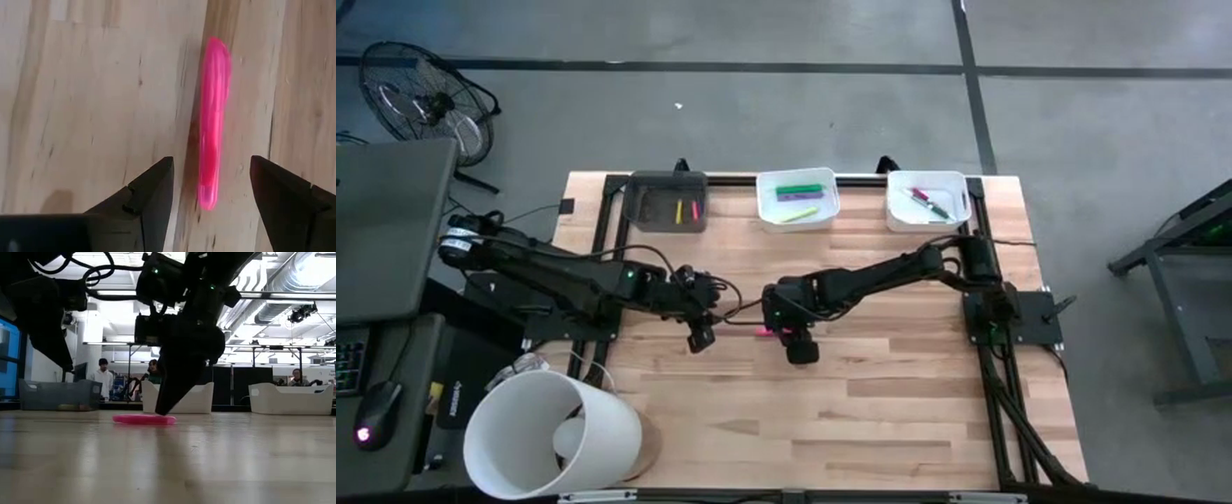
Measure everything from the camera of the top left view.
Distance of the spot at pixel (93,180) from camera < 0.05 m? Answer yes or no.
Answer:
no
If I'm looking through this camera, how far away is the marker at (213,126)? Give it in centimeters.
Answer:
11.5 cm
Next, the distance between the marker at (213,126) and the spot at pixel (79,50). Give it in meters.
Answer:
0.086 m
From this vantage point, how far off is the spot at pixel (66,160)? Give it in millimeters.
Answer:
130 mm
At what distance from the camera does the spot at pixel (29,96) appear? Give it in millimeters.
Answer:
133 mm
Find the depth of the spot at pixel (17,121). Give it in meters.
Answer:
0.133 m
